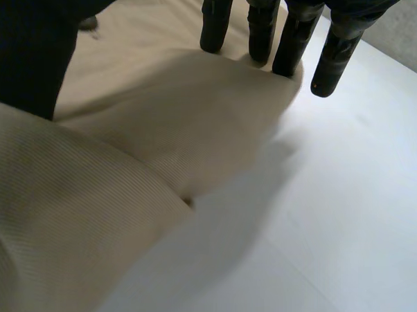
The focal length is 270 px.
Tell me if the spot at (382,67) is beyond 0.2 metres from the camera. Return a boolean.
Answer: true
